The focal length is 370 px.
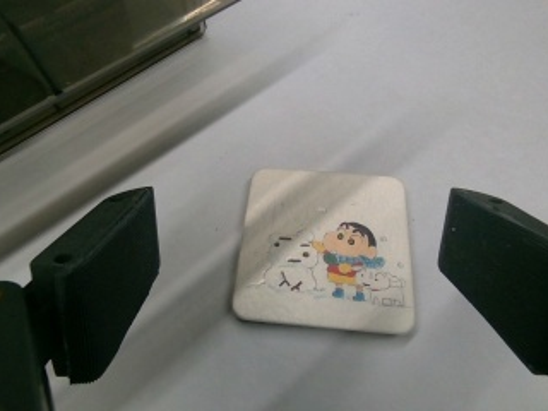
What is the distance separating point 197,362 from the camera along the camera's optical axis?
116 mm

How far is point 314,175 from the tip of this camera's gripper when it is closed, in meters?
0.039

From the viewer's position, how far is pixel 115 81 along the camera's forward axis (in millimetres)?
175

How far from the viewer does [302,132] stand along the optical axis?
15.9 centimetres

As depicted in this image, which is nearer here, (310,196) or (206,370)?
(206,370)

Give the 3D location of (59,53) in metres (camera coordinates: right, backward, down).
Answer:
(-0.090, -0.155, -0.064)

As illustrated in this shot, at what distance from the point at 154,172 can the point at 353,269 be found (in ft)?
0.285

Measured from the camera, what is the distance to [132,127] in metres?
0.163

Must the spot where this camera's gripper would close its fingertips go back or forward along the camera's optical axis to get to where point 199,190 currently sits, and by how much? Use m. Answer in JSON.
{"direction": "forward", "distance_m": 0.035}

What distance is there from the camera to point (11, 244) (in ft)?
0.451

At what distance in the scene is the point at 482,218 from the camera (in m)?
0.080

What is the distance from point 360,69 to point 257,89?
0.165 ft

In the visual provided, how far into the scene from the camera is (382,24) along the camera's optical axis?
19.2 cm

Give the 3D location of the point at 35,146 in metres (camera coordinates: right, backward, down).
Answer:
(-0.103, -0.159, -0.025)

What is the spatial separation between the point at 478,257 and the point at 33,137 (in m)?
0.175

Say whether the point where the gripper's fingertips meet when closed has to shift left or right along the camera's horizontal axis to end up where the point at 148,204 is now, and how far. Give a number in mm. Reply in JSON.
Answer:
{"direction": "left", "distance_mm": 40}

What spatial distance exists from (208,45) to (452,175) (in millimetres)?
131

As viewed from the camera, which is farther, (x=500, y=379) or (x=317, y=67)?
(x=317, y=67)

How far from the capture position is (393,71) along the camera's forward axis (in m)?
0.175

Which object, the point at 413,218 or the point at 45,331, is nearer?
the point at 45,331

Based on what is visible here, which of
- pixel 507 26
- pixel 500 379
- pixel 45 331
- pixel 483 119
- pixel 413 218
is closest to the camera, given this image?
pixel 45 331

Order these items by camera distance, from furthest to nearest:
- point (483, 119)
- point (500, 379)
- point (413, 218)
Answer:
1. point (483, 119)
2. point (413, 218)
3. point (500, 379)

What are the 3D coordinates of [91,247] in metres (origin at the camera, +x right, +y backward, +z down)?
(-0.033, -0.067, 0.008)

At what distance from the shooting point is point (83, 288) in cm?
6.3

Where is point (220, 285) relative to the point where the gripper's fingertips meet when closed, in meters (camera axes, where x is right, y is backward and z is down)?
(-0.029, -0.016, 0.025)

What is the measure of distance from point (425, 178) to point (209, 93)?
0.101m
